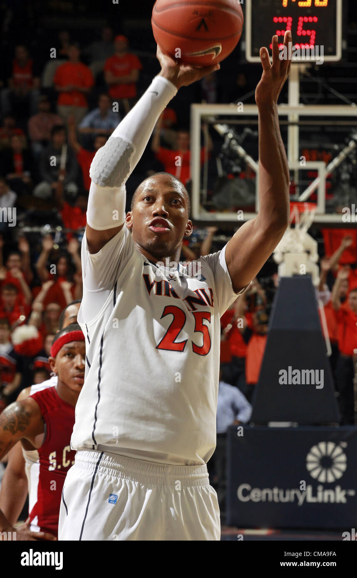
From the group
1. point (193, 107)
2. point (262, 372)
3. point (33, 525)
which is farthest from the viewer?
point (193, 107)

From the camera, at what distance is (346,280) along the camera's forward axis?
1583cm

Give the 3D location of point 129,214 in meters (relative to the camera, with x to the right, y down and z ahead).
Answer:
(-0.19, -0.29, 5.71)

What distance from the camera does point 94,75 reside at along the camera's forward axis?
21672mm

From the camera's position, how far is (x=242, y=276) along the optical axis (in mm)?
5141

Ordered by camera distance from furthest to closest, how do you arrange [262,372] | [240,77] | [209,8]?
[240,77] > [262,372] > [209,8]

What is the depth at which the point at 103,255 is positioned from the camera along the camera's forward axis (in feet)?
15.5

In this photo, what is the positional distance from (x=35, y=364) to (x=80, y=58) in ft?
30.8

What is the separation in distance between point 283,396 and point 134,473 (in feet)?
23.0

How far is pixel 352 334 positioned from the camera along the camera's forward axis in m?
15.1

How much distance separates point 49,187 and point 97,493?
564 inches

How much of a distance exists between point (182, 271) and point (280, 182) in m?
0.57

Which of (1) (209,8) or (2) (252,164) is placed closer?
(1) (209,8)

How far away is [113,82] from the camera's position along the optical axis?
20.7 m

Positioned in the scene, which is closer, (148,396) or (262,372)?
(148,396)

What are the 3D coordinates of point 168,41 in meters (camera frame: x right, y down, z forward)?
(-0.04, -0.89, 5.26)

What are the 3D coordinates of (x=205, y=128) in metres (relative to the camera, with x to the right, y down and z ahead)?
(0.26, -1.56, 14.19)

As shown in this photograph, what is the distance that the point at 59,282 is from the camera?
53.3 feet

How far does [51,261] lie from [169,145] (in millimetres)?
3772

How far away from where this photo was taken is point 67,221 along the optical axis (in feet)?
58.7

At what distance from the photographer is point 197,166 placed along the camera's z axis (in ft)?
45.4

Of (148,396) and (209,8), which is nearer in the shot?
(148,396)

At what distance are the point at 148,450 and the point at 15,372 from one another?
32.6 feet
